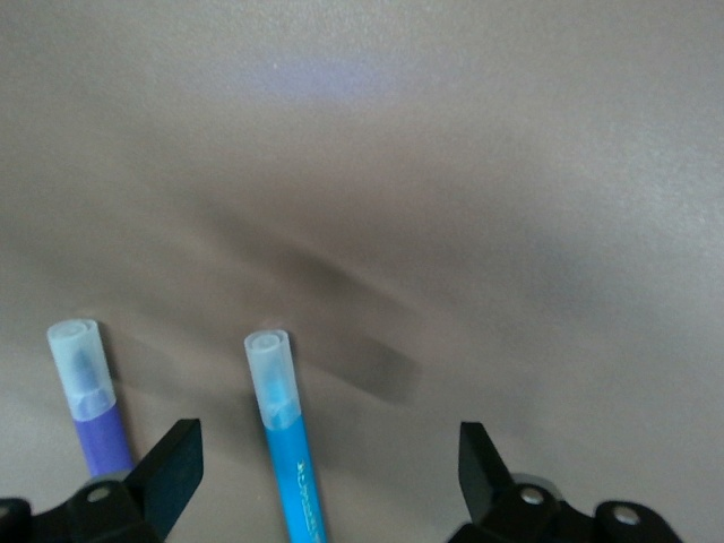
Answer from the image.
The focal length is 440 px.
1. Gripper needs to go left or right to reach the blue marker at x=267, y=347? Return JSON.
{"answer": "left"}
